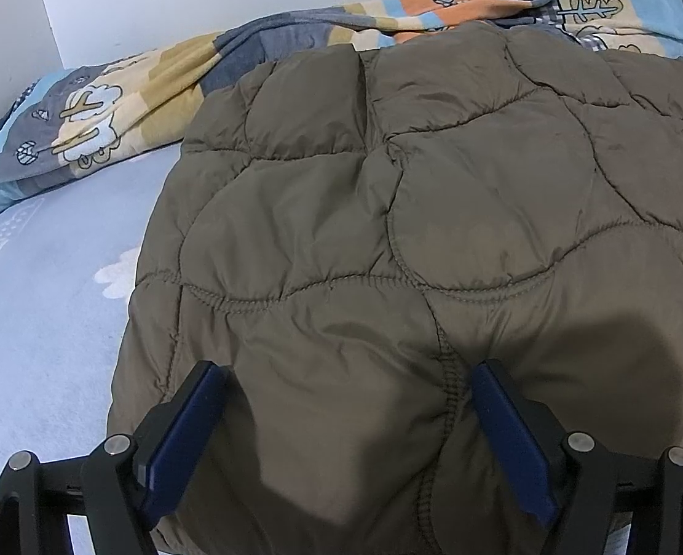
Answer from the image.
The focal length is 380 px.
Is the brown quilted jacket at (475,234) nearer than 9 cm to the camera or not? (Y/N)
N.
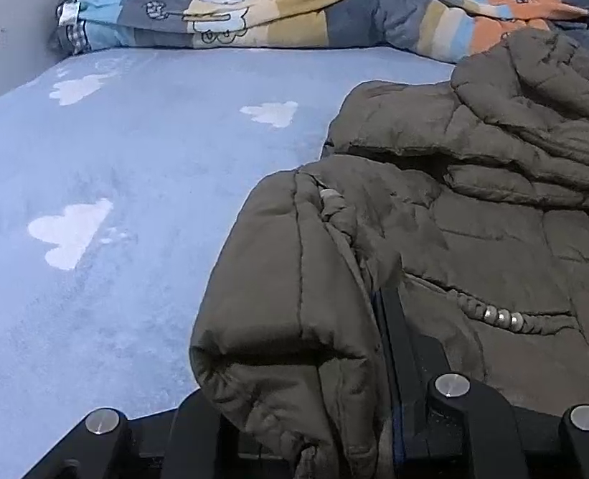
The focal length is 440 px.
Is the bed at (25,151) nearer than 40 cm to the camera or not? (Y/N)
N.
